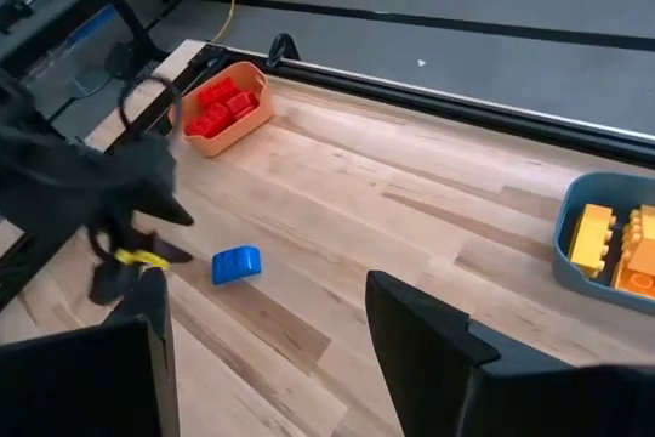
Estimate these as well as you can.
Q: Is the small blue block @ (238, 261) narrow enough to be grasped by fingers that can open only to 60 millimeters?
(a) Yes (b) No
A: a
Q: As seen in the frame, should the small blue block @ (238, 261) be carried up or down to reach the orange tray @ (246, 74)?
(a) up (b) down
A: a
